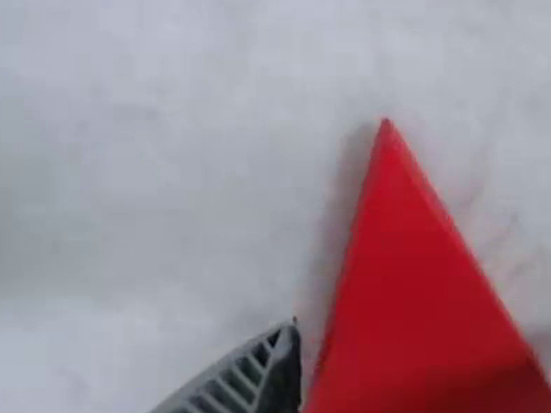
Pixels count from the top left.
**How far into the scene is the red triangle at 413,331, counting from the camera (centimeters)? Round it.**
roughly 11cm

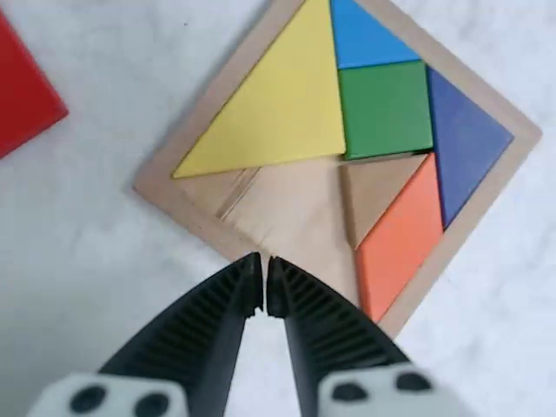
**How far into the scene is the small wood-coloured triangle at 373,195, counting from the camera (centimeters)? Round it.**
roughly 16cm

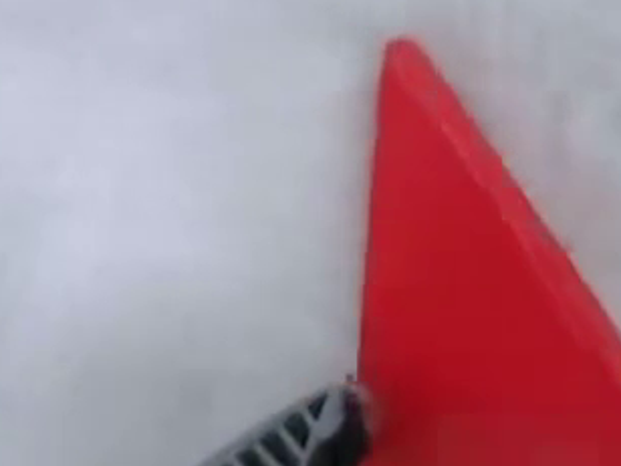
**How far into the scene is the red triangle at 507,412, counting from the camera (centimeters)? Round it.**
roughly 11cm

